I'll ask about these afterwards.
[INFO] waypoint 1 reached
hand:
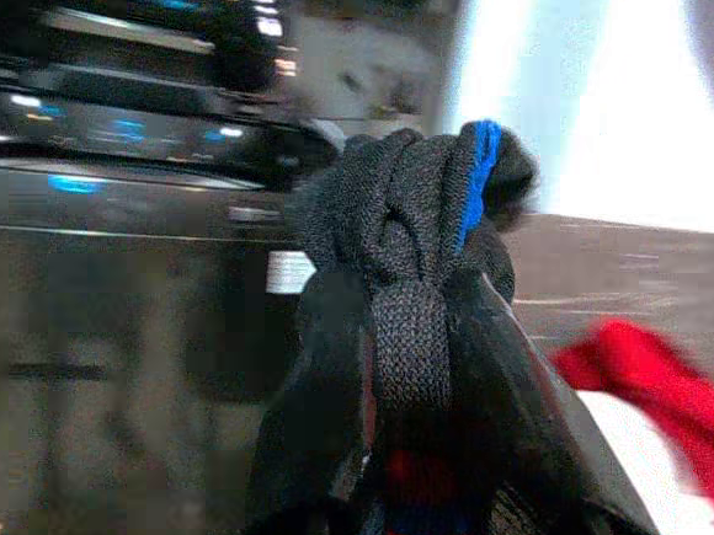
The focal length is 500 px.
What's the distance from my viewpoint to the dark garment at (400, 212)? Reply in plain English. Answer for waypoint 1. The camera is separated from the dark garment at (400, 212) by 9.3 centimeters.
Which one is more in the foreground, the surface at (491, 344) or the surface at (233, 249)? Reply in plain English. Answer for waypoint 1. Between the surface at (491, 344) and the surface at (233, 249), the one that comes first in depth is the surface at (491, 344).
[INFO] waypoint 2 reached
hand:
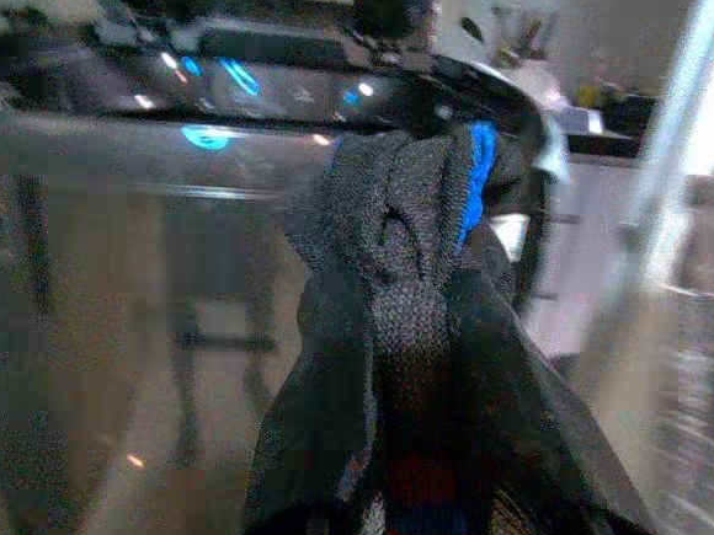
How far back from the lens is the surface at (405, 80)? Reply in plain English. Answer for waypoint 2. The surface at (405, 80) appears at a camera distance of 64.5 centimeters.
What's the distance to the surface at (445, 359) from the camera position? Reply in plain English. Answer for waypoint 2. The distance between the lens and the surface at (445, 359) is 7.7 centimeters.
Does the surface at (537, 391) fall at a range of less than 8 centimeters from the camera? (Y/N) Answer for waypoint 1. Y.
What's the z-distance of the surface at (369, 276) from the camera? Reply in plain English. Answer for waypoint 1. From where the picture was taken, the surface at (369, 276) is about 9.0 centimeters away.
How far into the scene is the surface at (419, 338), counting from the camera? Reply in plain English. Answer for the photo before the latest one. As far as I can tell, the surface at (419, 338) is 7.7 centimeters from the camera.
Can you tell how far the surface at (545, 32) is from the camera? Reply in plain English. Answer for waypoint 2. The camera is separated from the surface at (545, 32) by 109.1 centimeters.
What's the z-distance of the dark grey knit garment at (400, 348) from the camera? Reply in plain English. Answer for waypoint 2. The dark grey knit garment at (400, 348) has a depth from the camera of 7.7 centimeters.
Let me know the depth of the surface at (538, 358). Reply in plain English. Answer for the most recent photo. The surface at (538, 358) appears at a camera distance of 6.7 centimeters.
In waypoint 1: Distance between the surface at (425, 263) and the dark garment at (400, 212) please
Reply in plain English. The 3D distance between the surface at (425, 263) and the dark garment at (400, 212) comes to 1.2 centimeters.
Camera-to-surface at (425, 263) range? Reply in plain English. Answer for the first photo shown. The surface at (425, 263) lies at roughly 8.8 centimeters from the camera.
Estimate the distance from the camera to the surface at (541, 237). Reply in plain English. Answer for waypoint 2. The surface at (541, 237) sits 43.1 centimeters from the camera.
